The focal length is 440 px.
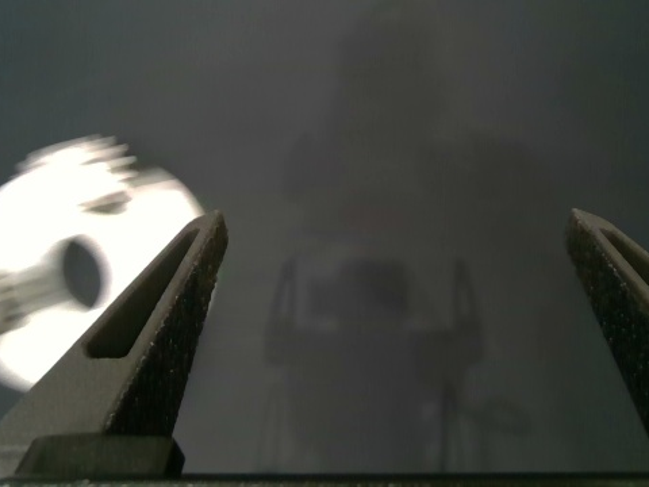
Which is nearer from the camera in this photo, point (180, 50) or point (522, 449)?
point (522, 449)

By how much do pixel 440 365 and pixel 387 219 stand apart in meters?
0.096

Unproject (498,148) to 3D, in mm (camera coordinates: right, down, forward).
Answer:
(109, -60, 268)

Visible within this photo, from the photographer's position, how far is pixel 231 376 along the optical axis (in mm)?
274

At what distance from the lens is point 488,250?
266 mm

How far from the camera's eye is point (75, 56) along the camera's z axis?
291 millimetres

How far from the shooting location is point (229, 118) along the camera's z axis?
282mm

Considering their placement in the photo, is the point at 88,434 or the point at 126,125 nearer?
the point at 88,434

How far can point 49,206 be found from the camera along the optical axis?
27.7cm

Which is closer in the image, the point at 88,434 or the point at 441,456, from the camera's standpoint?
the point at 88,434

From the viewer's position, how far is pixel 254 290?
276mm

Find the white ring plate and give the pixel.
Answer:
[146, 253]

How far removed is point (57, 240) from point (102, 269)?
0.032 meters

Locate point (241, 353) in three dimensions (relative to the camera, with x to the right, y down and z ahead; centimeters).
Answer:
(-5.1, 6.8, 27.4)

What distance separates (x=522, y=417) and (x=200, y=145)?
26.1 cm

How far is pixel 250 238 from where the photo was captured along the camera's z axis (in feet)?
0.909

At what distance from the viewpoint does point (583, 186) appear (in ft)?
0.863

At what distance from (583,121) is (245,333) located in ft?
0.821
